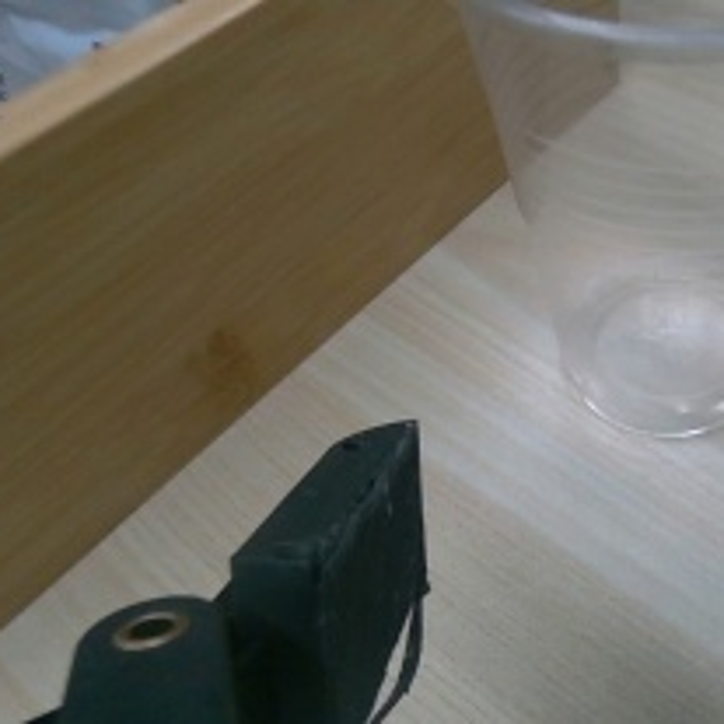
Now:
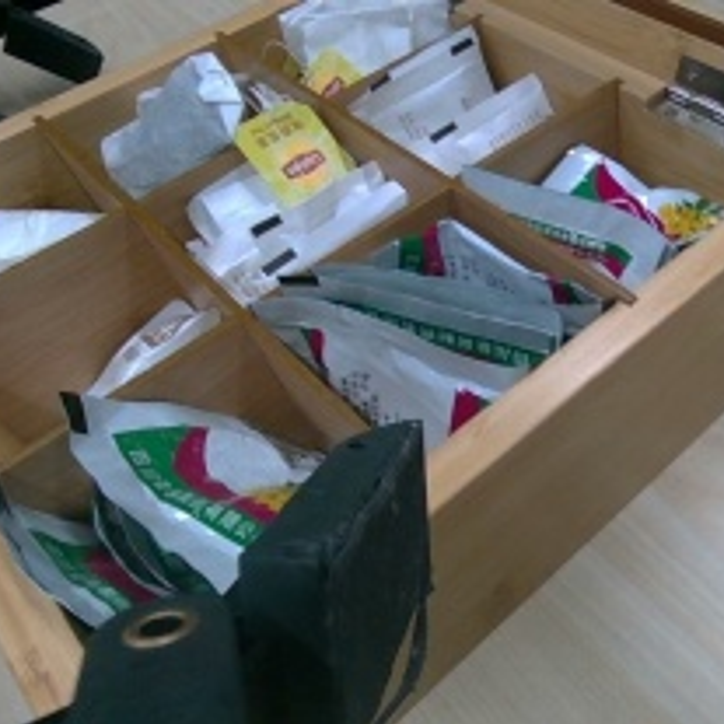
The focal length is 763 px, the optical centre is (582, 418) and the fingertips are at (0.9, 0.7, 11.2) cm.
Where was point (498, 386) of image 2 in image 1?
[126, 24]
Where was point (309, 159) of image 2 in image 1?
out of view
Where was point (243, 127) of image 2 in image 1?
out of view
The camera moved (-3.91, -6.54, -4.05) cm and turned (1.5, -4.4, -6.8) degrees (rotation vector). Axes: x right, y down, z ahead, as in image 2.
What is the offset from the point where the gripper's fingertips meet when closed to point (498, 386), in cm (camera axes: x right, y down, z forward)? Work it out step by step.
Same point in image 1: (126, 24)
Lens distortion: small
Without the rotation = (126, 24) rotated by (-1.5, 4.4, 6.8) degrees = (253, 19)
Shift in y = 19 − 386 = -367 px
Pixels from centre = 19 − 418 = -399 px
Depth = (focal length × move down − pixels from centre × move ahead) / shift = (763 × (-6.54) − (-399) × (-4.05)) / (-367) = (-4990.02 − 1615.95) / (-367) = -6605.97 / (-367) = 18.0 cm
Right of the camera = (x − centre x) × depth / focal length = (498 − 582) × 18.0 / 763 = -2.0 cm
Down from the camera = (y − centre y) × depth / focal length = (386 − 418) × 18.0 / 763 = -0.8 cm
Offset = (right, down, depth) − fingertips = (-2.0, -0.8, 18.0) − (0.9, 0.7, 11.2) = (-2.9, -1.5, 6.8) cm
If I closed now, would that point be between the fingertips? no
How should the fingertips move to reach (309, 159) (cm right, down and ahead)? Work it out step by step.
Same point in image 1: out of view, so can't triangulate
Depth by eye ≈ 24.5 cm
Right of the camera = (x − centre x) × depth / focal length = (309 − 582) × 24.5 / 763 = -8.8 cm
Down from the camera = (y − centre y) × depth / focal length = (159 − 418) × 24.5 / 763 = -8.3 cm
Offset = (right, down, depth) − fingertips = (-8.8, -8.3, 24.5) − (0.9, 0.7, 11.2) = (-9.7, -9.0, 13.3) cm
If I closed now, would that point be between the fingertips? no
